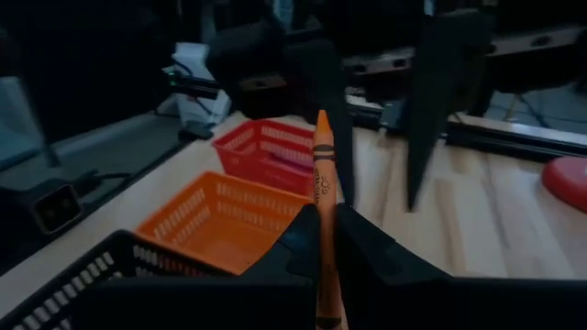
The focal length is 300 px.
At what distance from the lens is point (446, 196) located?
0.424 metres

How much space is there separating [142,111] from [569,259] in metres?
2.675

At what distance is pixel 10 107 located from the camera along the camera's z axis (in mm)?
1760

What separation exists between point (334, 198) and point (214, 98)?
24.94 inches

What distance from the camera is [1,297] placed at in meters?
0.262

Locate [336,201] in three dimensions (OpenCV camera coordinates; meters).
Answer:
(0.014, 0.012, 0.103)

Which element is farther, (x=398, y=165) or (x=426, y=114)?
(x=398, y=165)

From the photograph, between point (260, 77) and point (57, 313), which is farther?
point (57, 313)

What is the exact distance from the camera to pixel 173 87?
734mm

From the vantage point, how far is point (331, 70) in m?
0.143

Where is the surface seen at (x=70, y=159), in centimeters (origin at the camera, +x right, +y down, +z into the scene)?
(-141.4, -4.3, 184.1)

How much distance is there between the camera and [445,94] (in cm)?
12.5

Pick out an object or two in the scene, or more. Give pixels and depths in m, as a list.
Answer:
- orange crayon (323, 174): 0.104 m

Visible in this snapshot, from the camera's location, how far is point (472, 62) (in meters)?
0.133

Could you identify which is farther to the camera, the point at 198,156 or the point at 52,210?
the point at 198,156

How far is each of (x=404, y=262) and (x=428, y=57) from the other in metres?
0.101

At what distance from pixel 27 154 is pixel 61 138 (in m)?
0.217

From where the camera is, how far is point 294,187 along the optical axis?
1.209 ft
